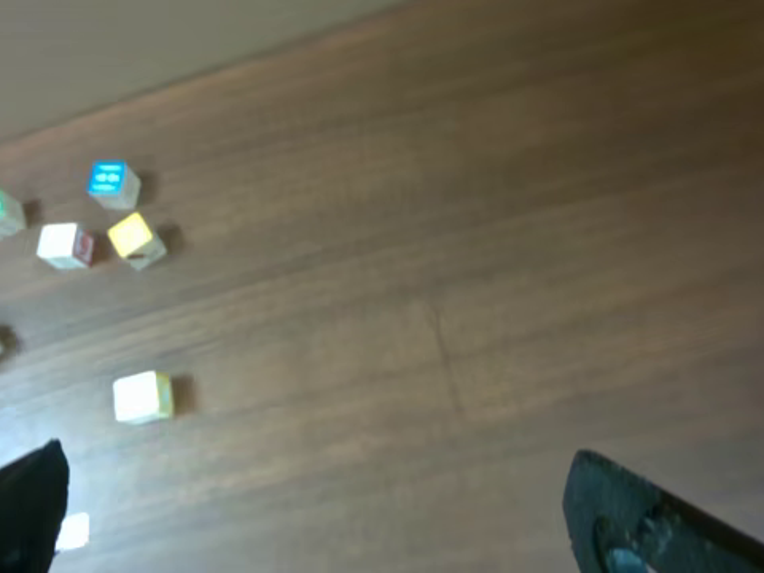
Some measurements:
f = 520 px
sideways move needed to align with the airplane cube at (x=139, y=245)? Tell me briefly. Close to 14.7 cm to the left.
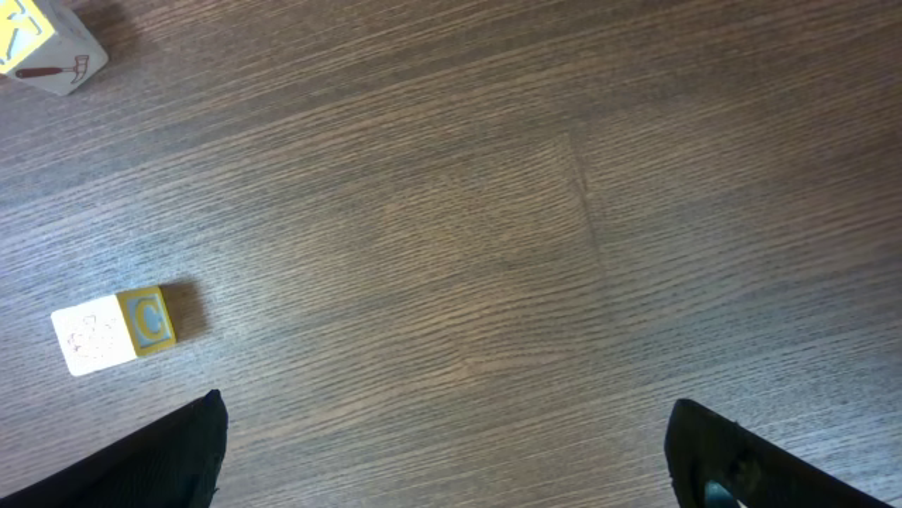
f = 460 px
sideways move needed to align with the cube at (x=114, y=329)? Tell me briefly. Close to 14.3 cm to the left.
